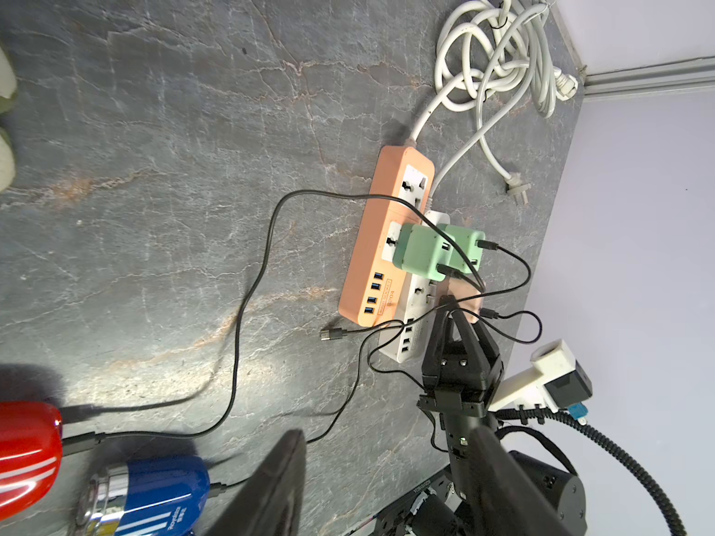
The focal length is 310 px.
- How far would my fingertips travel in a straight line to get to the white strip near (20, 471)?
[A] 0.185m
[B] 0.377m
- [A]
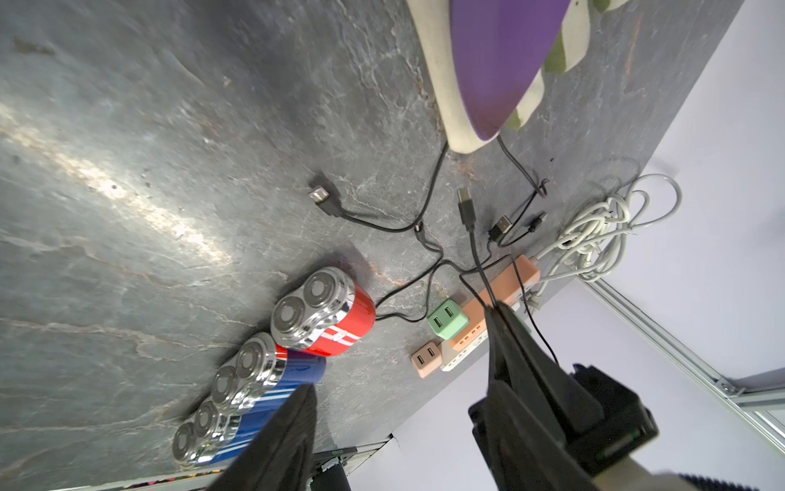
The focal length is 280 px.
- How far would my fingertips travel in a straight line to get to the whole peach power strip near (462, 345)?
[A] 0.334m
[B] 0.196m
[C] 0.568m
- [A]
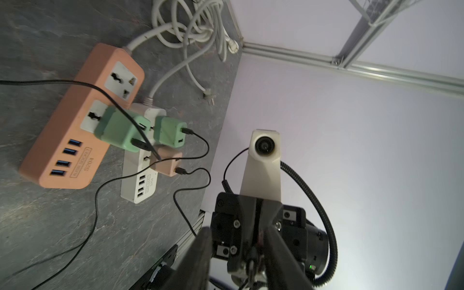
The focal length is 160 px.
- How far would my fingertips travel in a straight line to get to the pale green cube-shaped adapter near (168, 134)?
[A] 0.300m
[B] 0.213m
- [B]
